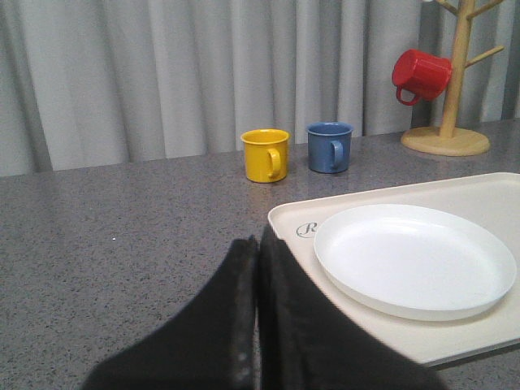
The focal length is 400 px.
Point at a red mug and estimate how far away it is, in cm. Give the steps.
Pixel: (421, 73)
Endpoints: (393, 72), (445, 87)
Apparent span = √((445 − 393)² + (87 − 72)²) = 54 px
Real span ≈ 9.5 cm
Depth = focal length × real span / apparent span = 400 × 9.5 / 54 = 70.4 cm
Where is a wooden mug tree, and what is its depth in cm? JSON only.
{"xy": [447, 140], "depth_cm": 75.7}
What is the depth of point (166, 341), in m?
0.066
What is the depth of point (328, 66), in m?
0.799
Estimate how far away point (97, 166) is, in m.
0.751
